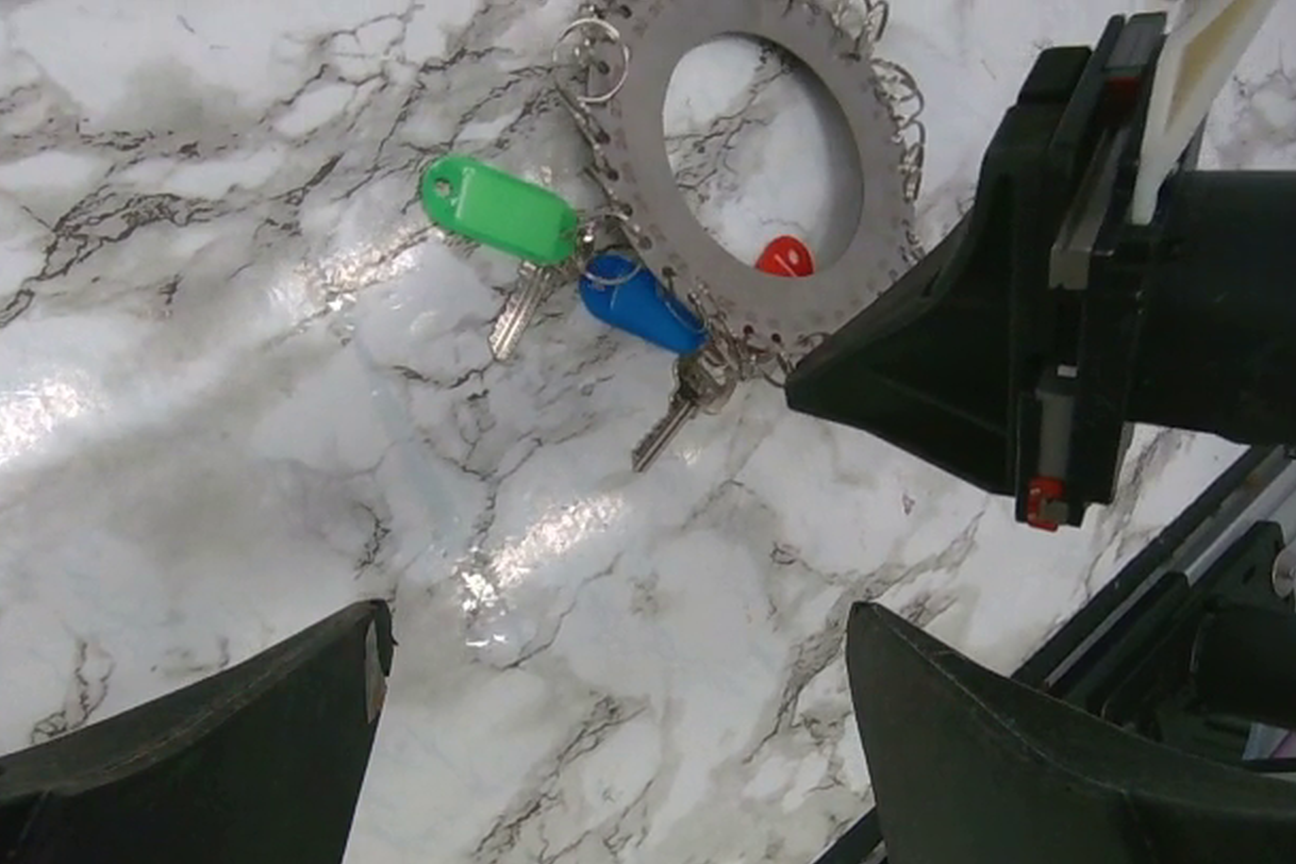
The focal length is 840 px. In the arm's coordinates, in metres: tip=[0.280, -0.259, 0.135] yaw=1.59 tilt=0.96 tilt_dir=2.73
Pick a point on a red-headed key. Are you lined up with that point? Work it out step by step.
Red-headed key: pixel (784, 256)
Going straight down, the gripper lands at: (431, 567)
Gap right in the image ≈ 0.127 m
Gap up in the image ≈ 0.107 m
Image right, in the arm's axes = (cos(yaw), sin(yaw)) = (cos(1.59), sin(1.59)) = (-0.019, 1.000)
Image up, in the arm's axes = (-sin(yaw), cos(yaw)) = (-1.000, -0.019)
Move = gap right × image right + gap up × image up = 0.127 × (-0.019, 1.000) + 0.107 × (-1.000, -0.019) = (-0.109, 0.125) m
Target = tip + move = (0.280, -0.259) + (-0.109, 0.125) = (0.171, -0.134) m
Length of the move = √((-0.109)² + 0.125²) = 0.166 m
Lined up (within 0.02 m)? 0.166 ≥ 0.02, so no
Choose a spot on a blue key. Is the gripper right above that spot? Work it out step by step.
Blue key: pixel (633, 303)
Going straight down, the gripper lands at: (431, 567)
Gap right in the image ≈ 0.064 m
Gap up in the image ≈ 0.083 m
Image right, in the arm's axes = (cos(yaw), sin(yaw)) = (cos(1.59), sin(1.59)) = (-0.019, 1.000)
Image up, in the arm's axes = (-sin(yaw), cos(yaw)) = (-1.000, -0.019)
Move = gap right × image right + gap up × image up = 0.064 × (-0.019, 1.000) + 0.083 × (-1.000, -0.019) = (-0.084, 0.062) m
Target = tip + move = (0.280, -0.259) + (-0.084, 0.062) = (0.196, -0.197) m
Length of the move = √((-0.084)² + 0.062²) = 0.104 m
Lined up (within 0.02 m)? 0.104 ≥ 0.02, so no
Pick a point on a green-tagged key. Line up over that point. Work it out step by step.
Green-tagged key: pixel (482, 203)
Going straight down, the gripper lands at: (431, 567)
Gap right in the image ≈ 0.014 m
Gap up in the image ≈ 0.109 m
Image right, in the arm's axes = (cos(yaw), sin(yaw)) = (cos(1.59), sin(1.59)) = (-0.019, 1.000)
Image up, in the arm's axes = (-sin(yaw), cos(yaw)) = (-1.000, -0.019)
Move = gap right × image right + gap up × image up = 0.014 × (-0.019, 1.000) + 0.109 × (-1.000, -0.019) = (-0.109, 0.012) m
Target = tip + move = (0.280, -0.259) + (-0.109, 0.012) = (0.171, -0.247) m
Length of the move = √((-0.109)² + 0.012²) = 0.110 m
Lined up already (within 0.02 m)? 0.110 ≥ 0.02, so no
